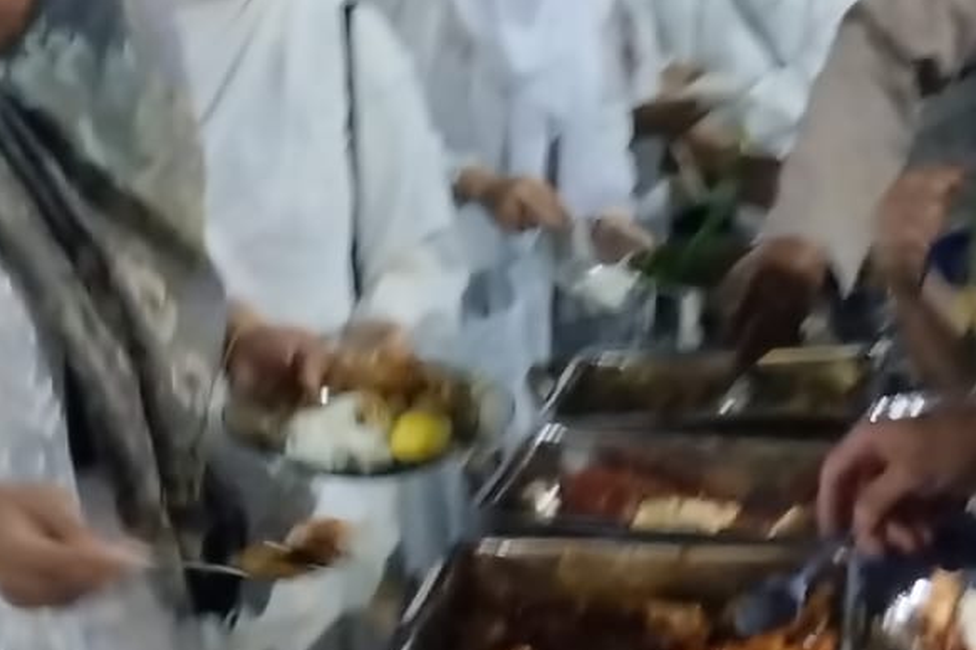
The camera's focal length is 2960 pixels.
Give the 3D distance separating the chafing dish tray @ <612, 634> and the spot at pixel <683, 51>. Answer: The estimated distance from the spot at pixel <683, 51> to the chafing dish tray @ <612, 634> is 0.66 metres.
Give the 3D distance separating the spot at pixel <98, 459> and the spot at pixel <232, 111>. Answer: The estimated distance from the spot at pixel <232, 111> to the spot at pixel <98, 459> is 0.38 metres.
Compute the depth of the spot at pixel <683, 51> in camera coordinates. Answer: In this image, the depth of the spot at pixel <683, 51> is roughly 2.78 metres.
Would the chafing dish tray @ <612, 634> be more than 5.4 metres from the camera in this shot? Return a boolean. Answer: false
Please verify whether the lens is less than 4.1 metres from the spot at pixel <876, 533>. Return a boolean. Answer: true
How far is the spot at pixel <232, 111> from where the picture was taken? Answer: The spot at pixel <232, 111> lies at roughly 2.32 metres from the camera.
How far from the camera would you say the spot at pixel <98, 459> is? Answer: The distance from the camera to the spot at pixel <98, 459> is 2.03 metres.
